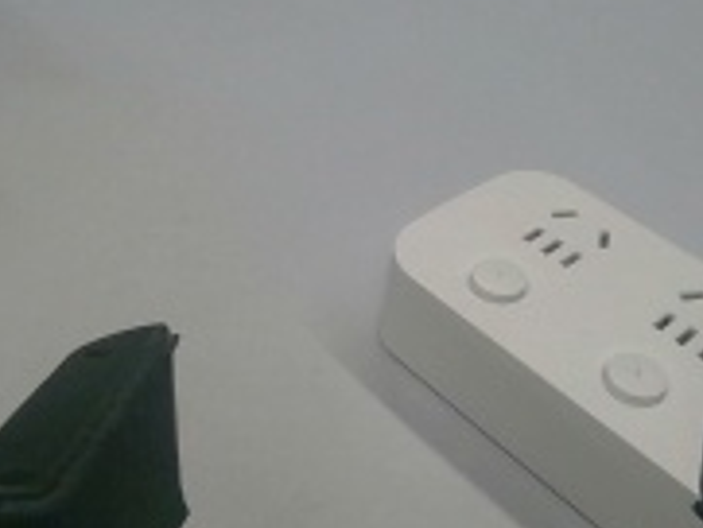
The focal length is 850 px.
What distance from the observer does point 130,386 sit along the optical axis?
0.271ft

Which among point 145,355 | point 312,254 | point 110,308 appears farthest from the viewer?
point 312,254

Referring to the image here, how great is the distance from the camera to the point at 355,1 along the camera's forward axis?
1.302 ft

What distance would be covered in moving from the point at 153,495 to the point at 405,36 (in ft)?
1.039

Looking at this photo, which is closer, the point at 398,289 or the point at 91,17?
the point at 398,289

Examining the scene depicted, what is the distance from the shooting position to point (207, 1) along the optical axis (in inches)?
15.15

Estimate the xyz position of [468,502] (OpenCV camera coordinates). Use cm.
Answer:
(2.8, 5.7, 19.8)

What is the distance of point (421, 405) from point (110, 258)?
0.104 metres

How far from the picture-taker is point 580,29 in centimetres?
39.4

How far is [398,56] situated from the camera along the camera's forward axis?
36.2cm

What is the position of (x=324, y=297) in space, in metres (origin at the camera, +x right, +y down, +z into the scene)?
(-0.008, 0.010, 0.248)

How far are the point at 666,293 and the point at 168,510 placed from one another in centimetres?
15.9

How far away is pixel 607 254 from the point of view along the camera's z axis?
0.733ft

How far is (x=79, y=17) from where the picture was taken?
365 mm

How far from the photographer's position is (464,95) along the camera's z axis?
1.119 ft

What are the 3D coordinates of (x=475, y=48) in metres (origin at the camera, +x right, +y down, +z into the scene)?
(0.054, -0.092, 0.371)

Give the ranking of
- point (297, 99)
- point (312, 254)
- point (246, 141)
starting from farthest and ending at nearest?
1. point (297, 99)
2. point (246, 141)
3. point (312, 254)

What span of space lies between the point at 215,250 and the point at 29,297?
56 mm

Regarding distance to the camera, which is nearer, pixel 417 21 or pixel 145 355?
pixel 145 355

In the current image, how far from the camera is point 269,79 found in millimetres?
339

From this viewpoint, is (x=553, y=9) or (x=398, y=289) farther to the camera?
(x=553, y=9)

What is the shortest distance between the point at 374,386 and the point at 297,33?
0.199 metres

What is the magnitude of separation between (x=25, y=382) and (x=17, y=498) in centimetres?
16.3
